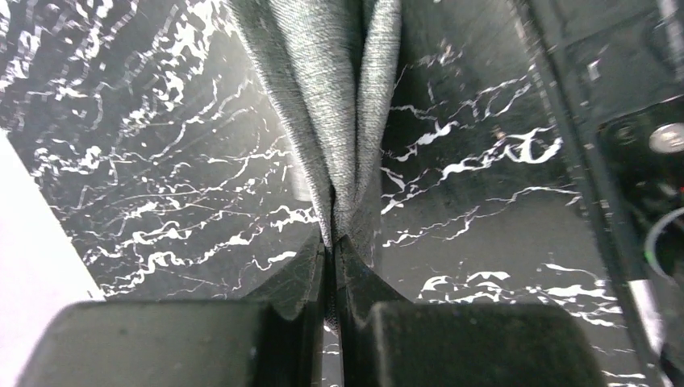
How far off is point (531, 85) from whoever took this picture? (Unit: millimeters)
252mm
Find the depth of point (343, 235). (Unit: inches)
5.3in
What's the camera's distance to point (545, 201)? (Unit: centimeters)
27.5cm
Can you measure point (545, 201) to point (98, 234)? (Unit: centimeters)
60.3cm
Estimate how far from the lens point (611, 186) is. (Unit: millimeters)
254mm
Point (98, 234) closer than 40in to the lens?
yes
